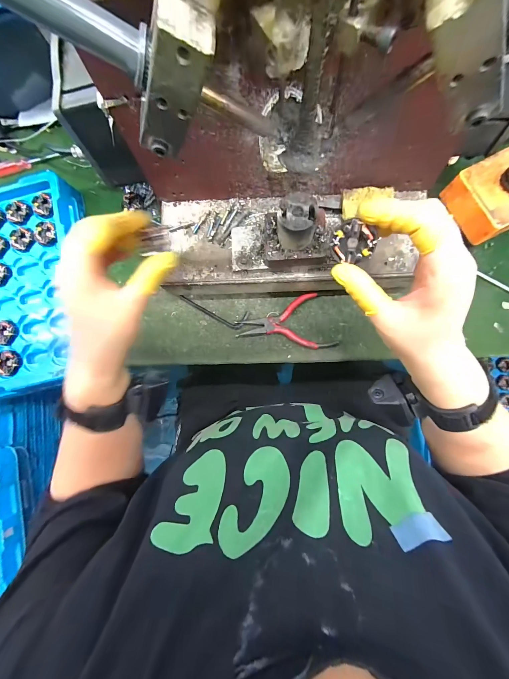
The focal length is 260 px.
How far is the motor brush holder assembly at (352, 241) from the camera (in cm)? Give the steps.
Endpoints: (363, 222), (341, 262)
Actual span ≈ 3.3 cm
Apparent span = √((363 − 341)² + (262 − 222)²) = 46 px
Depth = focal length × actual span / apparent span = 260 × 3.3 / 46 = 18.7 cm
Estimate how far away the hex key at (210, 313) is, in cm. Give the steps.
Endpoints: (178, 298), (242, 326)
Actual span ≈ 9.0 cm
Apparent span = √((242 − 178)² + (326 − 298)²) = 70 px
Depth = focal length × actual span / apparent span = 260 × 9.0 / 70 = 33.4 cm
